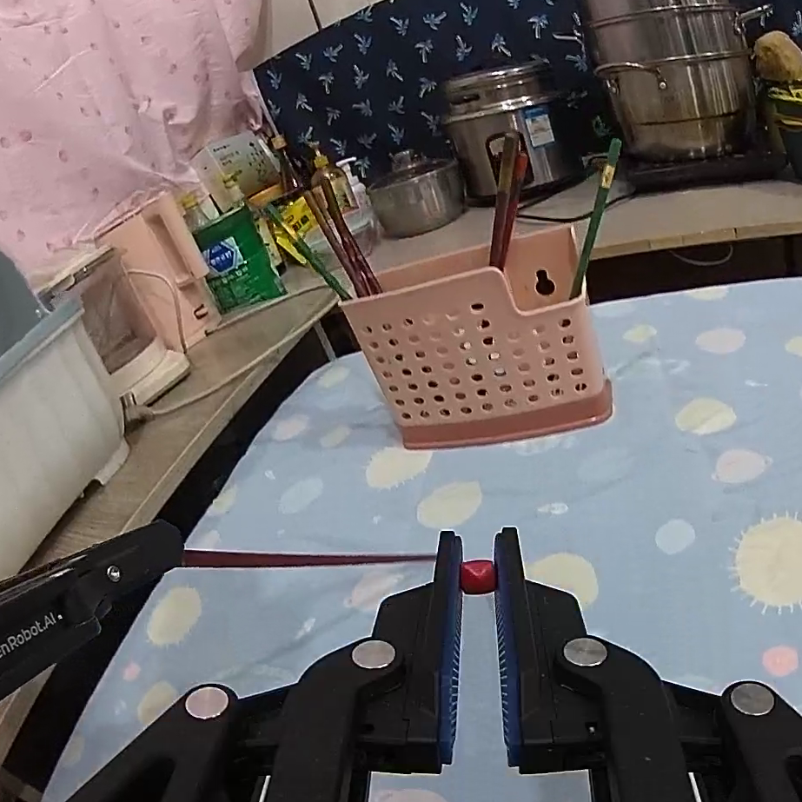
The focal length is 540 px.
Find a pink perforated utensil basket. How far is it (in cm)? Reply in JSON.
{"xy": [474, 352], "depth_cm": 40.3}
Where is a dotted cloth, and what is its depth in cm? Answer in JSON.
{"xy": [783, 508], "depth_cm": 29.3}
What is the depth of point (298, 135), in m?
1.22
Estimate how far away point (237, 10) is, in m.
0.94
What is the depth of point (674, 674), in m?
0.24
